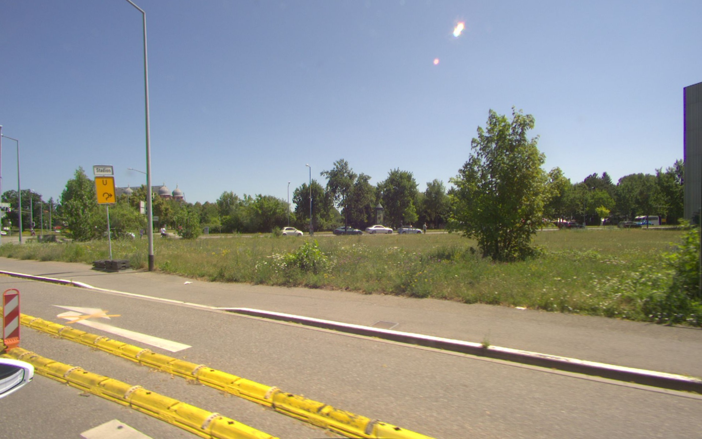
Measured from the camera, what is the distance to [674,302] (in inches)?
211

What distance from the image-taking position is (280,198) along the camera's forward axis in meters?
79.1

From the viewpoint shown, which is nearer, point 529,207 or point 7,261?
point 529,207

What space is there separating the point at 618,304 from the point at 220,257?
13.2 meters

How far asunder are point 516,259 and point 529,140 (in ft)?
13.1

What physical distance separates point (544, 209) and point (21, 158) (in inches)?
1734

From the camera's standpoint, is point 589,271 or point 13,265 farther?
point 13,265

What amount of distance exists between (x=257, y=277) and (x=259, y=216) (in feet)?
215

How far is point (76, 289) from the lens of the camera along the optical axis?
926cm

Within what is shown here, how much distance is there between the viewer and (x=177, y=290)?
891 centimetres

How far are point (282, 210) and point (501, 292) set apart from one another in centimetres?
6901

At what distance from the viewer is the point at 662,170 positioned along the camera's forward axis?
72604mm

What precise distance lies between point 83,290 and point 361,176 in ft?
146

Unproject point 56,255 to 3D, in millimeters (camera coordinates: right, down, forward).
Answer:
(-13492, 1302, 16429)

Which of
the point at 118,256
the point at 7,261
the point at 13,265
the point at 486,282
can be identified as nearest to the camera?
the point at 486,282

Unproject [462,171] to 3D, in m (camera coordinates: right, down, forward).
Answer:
(4.05, -1.93, 13.11)

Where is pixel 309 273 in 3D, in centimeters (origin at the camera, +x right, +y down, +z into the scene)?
(-105, 114, 899)

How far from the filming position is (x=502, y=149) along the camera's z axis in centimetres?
1328

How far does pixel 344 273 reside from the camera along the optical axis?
29.7ft

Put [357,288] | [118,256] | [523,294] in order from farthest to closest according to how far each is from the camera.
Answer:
[118,256]
[357,288]
[523,294]

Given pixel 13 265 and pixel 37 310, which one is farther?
pixel 13 265

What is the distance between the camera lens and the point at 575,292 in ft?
19.8

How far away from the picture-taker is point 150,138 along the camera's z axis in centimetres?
1202
